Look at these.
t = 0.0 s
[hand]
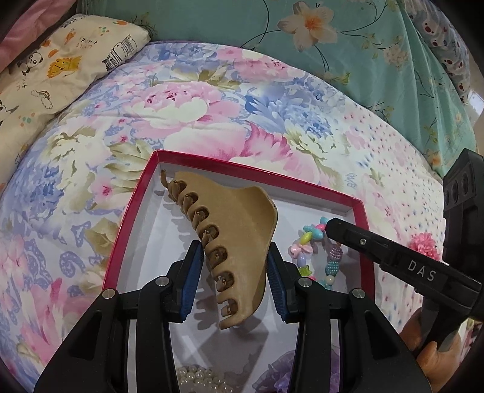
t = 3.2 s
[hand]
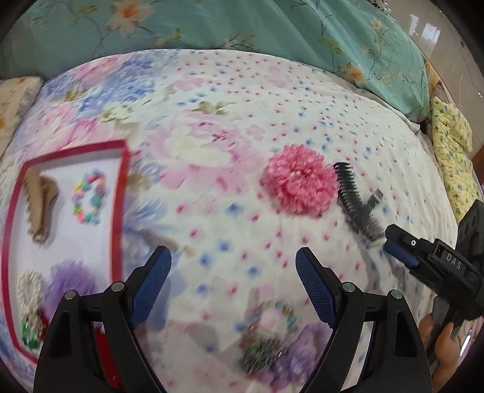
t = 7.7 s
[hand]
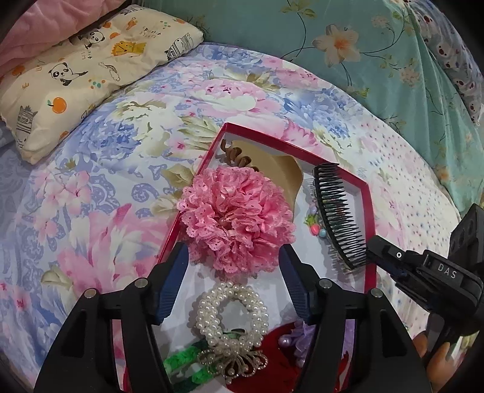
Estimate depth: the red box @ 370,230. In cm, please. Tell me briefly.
Looks like 18.4 centimeters.
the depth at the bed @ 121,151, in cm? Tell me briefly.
Its depth is about 18.3 centimeters.
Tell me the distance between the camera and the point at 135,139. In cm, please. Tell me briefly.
Looks like 19.5 centimeters.
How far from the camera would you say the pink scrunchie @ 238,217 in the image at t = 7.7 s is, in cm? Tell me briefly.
13.5 centimeters.
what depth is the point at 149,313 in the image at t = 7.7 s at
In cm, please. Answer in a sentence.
The point at 149,313 in the image at t = 7.7 s sits about 6.0 centimeters away.
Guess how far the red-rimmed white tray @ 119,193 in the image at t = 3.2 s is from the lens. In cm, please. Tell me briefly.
It's roughly 17.4 centimeters from the lens.
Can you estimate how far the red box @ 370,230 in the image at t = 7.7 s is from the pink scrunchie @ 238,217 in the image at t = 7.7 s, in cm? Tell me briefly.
17.5 centimeters or so.
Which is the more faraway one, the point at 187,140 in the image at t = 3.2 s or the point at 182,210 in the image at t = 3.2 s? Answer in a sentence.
The point at 187,140 in the image at t = 3.2 s is farther.
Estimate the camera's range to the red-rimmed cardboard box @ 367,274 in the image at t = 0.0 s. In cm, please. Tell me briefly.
Its depth is about 13.6 centimeters.
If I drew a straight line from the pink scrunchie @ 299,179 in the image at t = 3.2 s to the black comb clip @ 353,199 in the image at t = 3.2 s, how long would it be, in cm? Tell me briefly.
It's about 10.0 centimeters.
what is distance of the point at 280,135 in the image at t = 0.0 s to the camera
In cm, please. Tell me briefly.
It's 22.0 centimeters away.
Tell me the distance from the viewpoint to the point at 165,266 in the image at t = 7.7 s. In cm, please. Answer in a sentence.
The camera is 8.6 centimeters from the point at 165,266 in the image at t = 7.7 s.
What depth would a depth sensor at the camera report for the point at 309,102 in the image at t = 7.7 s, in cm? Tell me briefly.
Roughly 31.9 centimeters.
